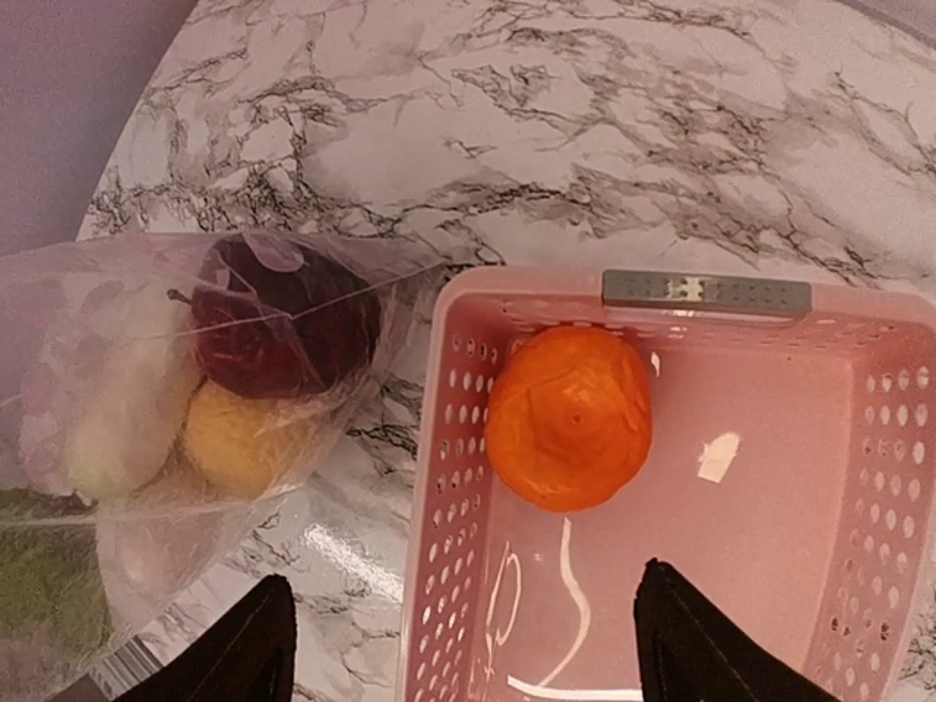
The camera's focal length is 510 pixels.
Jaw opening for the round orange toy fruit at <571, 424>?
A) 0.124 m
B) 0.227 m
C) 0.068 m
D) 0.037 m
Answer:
C)
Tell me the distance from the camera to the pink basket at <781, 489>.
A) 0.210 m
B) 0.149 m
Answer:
A)
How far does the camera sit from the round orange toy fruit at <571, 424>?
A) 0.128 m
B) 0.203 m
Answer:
B)
